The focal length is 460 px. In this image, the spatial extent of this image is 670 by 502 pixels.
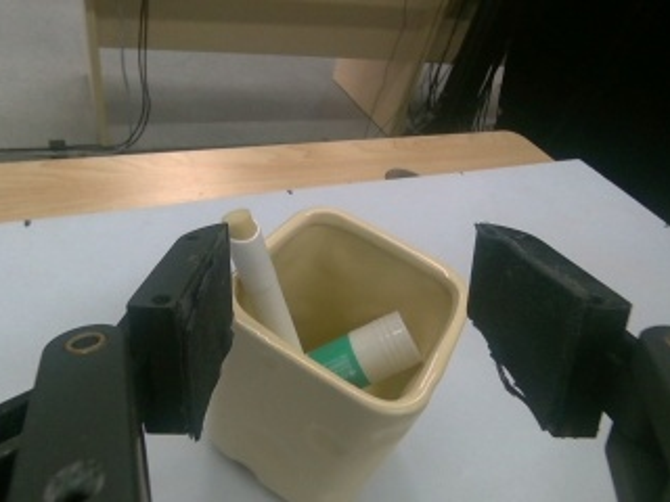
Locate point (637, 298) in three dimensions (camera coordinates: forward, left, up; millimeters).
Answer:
(408, -260, -41)

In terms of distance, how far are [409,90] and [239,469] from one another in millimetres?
1707

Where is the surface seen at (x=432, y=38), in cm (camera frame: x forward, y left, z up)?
(165.2, -34.6, 76.3)

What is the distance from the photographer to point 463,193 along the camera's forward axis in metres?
0.46

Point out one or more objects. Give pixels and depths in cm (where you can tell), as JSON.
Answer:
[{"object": "cup", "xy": [313, 427], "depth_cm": 16.0}, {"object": "green band", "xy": [340, 360]}, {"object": "white stick", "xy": [260, 277], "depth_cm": 15.7}]

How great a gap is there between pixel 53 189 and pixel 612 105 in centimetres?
119.3

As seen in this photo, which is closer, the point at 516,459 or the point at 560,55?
the point at 516,459

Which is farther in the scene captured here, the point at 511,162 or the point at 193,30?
the point at 193,30

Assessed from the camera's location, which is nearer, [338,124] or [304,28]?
[304,28]

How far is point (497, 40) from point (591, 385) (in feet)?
4.91

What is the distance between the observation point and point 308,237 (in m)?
0.21

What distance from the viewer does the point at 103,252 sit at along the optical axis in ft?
0.98

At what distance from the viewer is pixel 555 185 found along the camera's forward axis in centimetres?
52.0

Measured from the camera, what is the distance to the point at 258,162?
45.5cm

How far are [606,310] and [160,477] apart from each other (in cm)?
20.9

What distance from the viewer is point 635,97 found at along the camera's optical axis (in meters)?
1.06

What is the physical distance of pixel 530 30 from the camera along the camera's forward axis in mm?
1276

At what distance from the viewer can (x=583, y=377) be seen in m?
0.07
